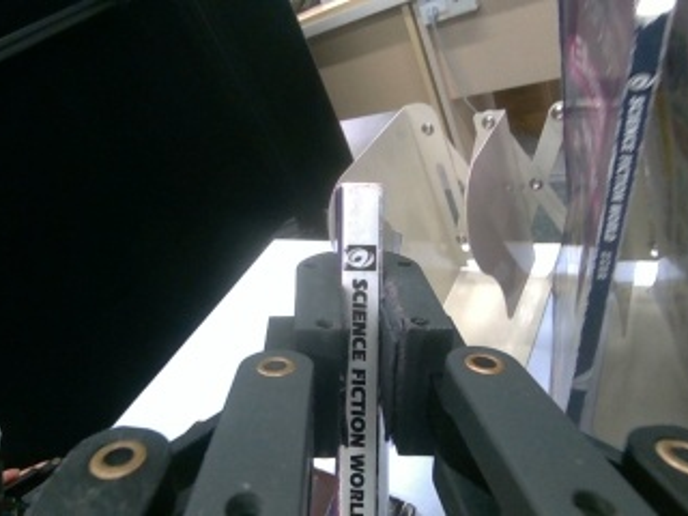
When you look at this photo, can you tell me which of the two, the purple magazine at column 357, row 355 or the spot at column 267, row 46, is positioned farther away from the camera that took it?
Comparing the purple magazine at column 357, row 355 with the spot at column 267, row 46, the object at greater depth is the spot at column 267, row 46.

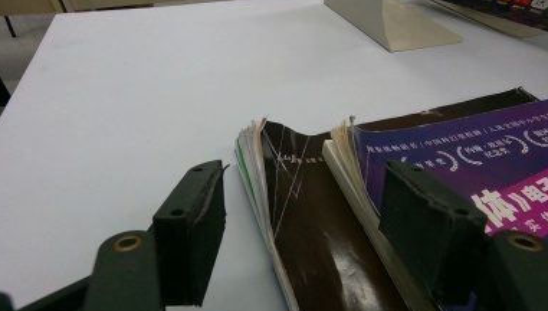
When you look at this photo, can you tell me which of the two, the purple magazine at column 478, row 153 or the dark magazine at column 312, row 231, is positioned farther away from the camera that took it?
Comparing the purple magazine at column 478, row 153 with the dark magazine at column 312, row 231, the object at greater depth is the purple magazine.

